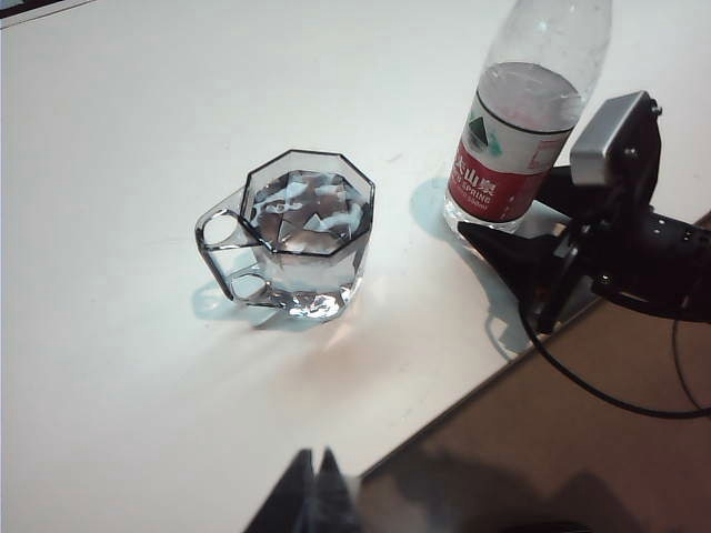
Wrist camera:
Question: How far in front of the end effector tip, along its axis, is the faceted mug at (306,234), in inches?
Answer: approximately 8.4 inches

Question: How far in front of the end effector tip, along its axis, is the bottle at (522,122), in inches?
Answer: approximately 9.5 inches

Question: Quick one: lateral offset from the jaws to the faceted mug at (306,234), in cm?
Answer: 2.9 centimeters to the left

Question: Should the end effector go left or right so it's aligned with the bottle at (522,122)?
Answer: right

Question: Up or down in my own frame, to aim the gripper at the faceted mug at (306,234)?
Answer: down

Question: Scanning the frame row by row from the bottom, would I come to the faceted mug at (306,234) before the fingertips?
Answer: no

